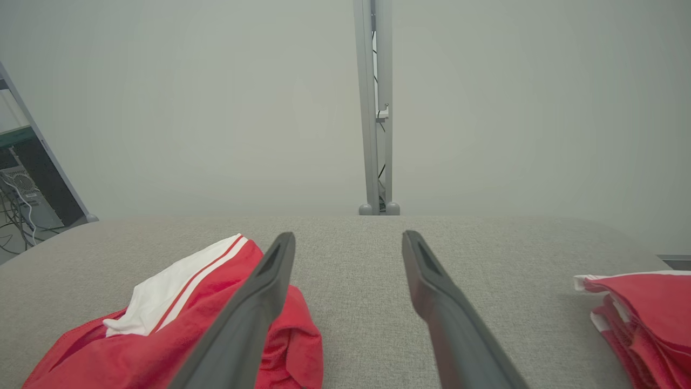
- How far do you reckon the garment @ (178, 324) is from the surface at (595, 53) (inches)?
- 32.1 inches
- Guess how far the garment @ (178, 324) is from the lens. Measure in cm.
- 19.1 centimetres
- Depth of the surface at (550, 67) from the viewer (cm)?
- 53.7 centimetres
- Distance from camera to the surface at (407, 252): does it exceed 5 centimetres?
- yes
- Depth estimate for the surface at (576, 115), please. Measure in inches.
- 22.6 inches
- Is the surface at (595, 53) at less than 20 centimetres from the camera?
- no
